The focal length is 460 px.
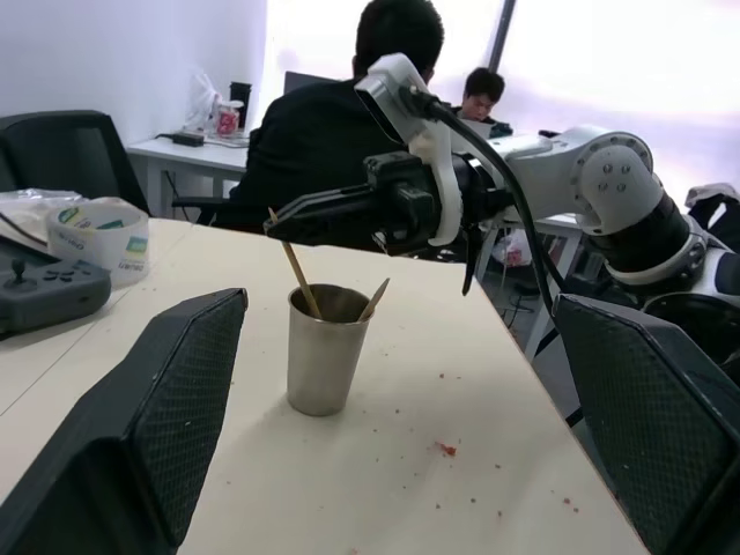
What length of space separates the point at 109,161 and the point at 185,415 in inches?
50.91

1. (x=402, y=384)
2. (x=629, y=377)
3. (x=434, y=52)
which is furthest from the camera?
(x=434, y=52)

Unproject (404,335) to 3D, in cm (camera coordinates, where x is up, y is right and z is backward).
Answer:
(-6.0, 4.1, -47.9)

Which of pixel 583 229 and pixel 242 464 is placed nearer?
pixel 242 464

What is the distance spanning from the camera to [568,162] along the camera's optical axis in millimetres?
305

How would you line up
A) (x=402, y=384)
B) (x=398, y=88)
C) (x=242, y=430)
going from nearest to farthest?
(x=398, y=88), (x=242, y=430), (x=402, y=384)

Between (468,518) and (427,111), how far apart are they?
0.245 m

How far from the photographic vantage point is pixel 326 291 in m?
0.345

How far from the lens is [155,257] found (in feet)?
1.862

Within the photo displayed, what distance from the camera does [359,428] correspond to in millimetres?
337

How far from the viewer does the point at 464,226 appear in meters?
0.303

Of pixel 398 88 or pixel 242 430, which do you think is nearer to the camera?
pixel 398 88

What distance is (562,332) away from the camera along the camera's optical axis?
0.100 meters

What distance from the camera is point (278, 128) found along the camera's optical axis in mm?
956

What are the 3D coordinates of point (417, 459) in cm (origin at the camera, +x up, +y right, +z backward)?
(-12.7, 3.7, -31.8)

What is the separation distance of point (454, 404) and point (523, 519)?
113 mm

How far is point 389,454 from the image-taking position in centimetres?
31.6

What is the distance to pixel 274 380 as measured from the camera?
1.202ft

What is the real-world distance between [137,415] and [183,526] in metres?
0.025

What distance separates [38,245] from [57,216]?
0.057 meters

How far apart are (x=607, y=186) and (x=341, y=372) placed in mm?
224

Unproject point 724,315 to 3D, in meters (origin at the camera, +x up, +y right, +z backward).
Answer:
(-0.025, 0.249, -0.310)

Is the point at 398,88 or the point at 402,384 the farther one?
the point at 402,384
